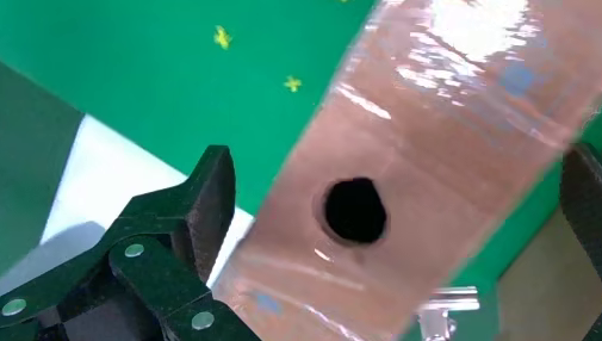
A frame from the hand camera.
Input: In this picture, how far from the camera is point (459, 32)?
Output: Around 109 millimetres.
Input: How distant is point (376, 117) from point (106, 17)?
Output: Around 347 millimetres.
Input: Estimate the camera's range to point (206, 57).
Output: Around 396 millimetres.
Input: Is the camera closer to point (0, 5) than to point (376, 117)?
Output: No.
